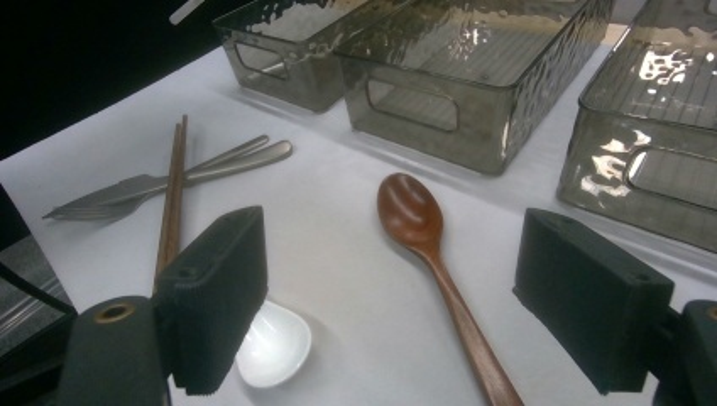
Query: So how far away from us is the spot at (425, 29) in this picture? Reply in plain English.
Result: The spot at (425, 29) lies at roughly 398 mm from the camera.
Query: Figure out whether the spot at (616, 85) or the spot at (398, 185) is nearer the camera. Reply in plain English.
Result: The spot at (398, 185) and the spot at (616, 85) differ in depth, and the closer of them is the spot at (398, 185).
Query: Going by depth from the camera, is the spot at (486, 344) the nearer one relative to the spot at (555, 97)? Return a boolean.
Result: True
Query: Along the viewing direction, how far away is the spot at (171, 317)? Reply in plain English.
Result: Along the camera's viewing axis, the spot at (171, 317) is 64 mm out.
